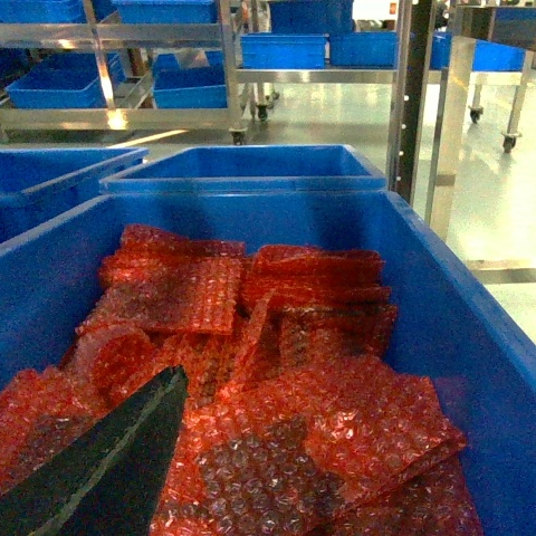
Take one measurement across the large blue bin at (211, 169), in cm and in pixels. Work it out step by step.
Physical size ≈ 35.5 cm
Opposite edges: (124, 171), (374, 166)
Size in the image = √((374 - 124)² + (171 - 166)²) = 250 px
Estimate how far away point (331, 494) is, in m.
0.226
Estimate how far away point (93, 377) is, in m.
0.308
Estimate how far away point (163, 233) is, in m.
0.498
